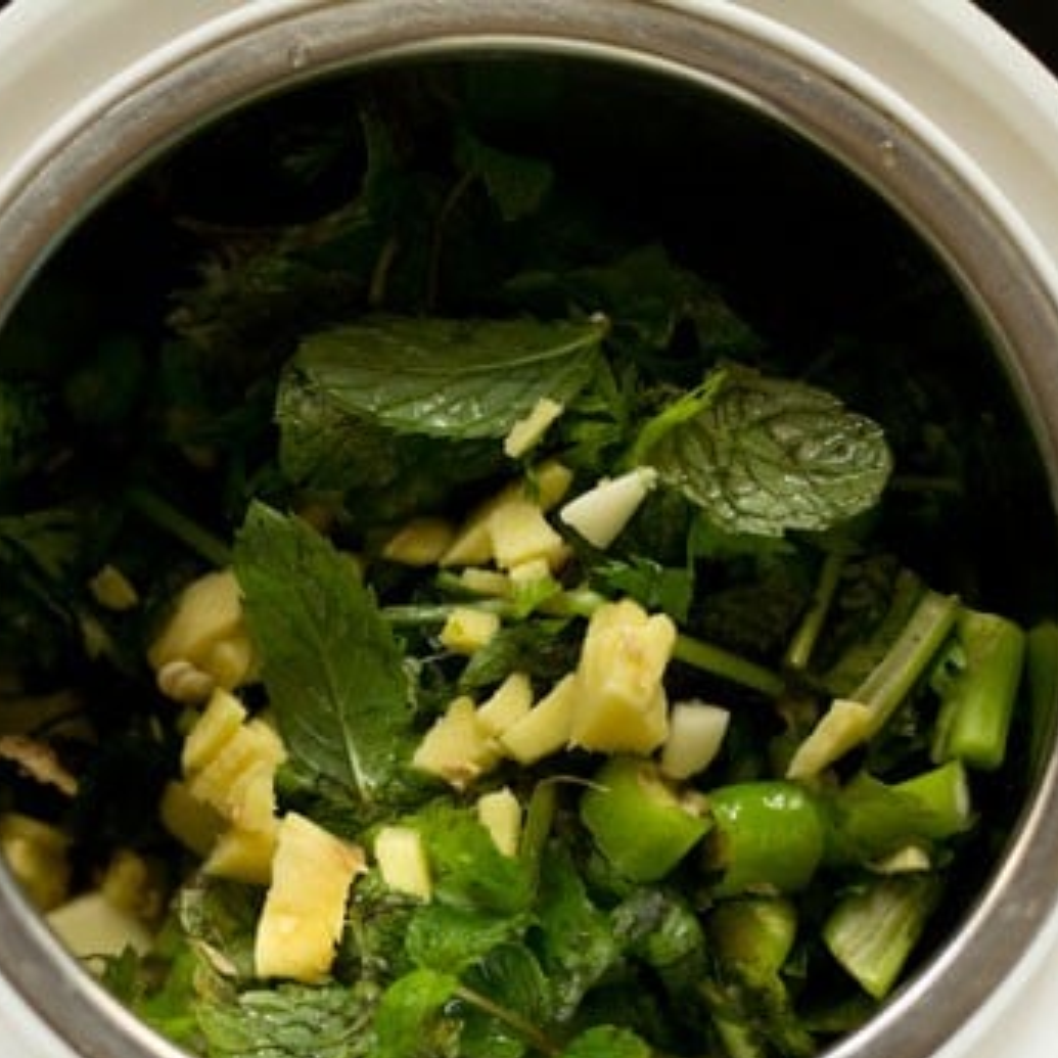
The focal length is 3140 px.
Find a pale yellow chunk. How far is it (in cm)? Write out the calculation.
Location: (305, 903)
Edges: (286, 976), (323, 829)
Size in pixels = √((323 - 286)² + (976 - 829)²) = 152 px
True size ≈ 1.2 cm
Distance = focal length · true size / size in pixels = 3140 · 1.2 / 152 = 24.8 cm
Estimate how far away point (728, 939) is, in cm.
24.7
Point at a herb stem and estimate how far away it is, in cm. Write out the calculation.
Location: (817, 614)
Edges: (792, 670), (841, 550)
Size in pixels = √((841 - 792)² + (670 - 550)²) = 130 px
True size ≈ 1.0 cm
Distance = focal length · true size / size in pixels = 3140 · 1.0 / 130 = 24.2 cm
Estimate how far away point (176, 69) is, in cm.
23.5
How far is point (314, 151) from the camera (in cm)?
25.0
